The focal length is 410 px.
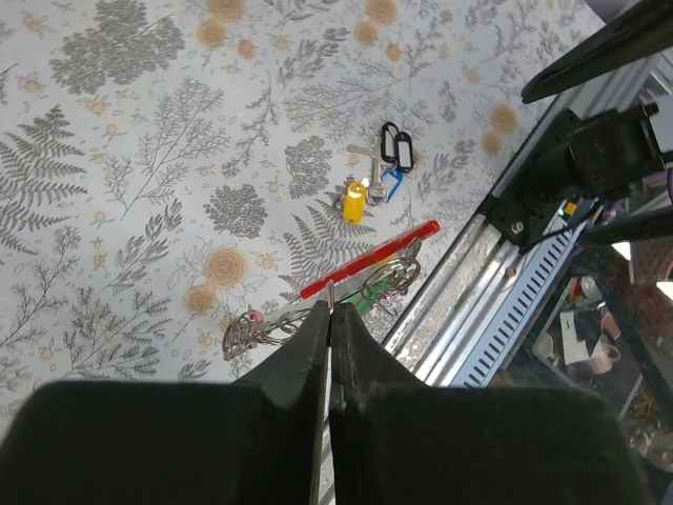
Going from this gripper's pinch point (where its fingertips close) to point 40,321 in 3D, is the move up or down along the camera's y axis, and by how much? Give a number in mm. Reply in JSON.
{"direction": "down", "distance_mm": 39}

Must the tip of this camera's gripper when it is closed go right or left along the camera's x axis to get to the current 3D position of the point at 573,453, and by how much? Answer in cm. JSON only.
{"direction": "right", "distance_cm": 2.1}

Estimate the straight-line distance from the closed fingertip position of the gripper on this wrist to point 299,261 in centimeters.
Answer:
28.8

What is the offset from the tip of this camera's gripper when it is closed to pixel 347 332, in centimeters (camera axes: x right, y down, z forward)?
(0.6, 0.1, -4.2)

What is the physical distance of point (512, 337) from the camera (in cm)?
49.0

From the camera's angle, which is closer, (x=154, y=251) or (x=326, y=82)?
(x=154, y=251)

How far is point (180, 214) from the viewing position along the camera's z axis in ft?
1.342

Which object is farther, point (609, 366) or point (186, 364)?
point (609, 366)

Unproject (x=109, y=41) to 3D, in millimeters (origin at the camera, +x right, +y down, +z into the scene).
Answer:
(-231, -218, 408)

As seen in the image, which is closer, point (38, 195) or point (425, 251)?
point (38, 195)

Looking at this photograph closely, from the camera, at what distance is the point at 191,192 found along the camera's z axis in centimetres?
41.4

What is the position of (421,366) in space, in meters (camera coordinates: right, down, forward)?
(0.092, 0.122, 0.458)

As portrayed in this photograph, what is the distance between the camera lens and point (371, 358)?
90 mm

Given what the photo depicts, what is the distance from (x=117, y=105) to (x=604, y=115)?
48.3 centimetres

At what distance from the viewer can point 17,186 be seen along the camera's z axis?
14.79 inches

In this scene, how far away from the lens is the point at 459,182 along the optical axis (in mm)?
492

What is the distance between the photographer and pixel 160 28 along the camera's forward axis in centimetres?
42.2

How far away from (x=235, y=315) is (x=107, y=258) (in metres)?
0.132

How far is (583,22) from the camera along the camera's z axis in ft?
1.862

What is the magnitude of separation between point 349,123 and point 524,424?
18.25 inches

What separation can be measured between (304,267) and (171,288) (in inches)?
5.26

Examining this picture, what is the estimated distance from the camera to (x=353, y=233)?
1.485 ft

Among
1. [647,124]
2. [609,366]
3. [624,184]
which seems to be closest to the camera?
[647,124]

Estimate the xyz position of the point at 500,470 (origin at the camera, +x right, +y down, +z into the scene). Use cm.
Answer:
(1.2, 1.5, 2.9)

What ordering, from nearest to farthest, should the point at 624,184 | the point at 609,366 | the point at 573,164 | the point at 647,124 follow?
the point at 647,124 < the point at 624,184 < the point at 573,164 < the point at 609,366

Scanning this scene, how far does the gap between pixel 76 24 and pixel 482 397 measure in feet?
1.703

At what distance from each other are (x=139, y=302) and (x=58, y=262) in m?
0.081
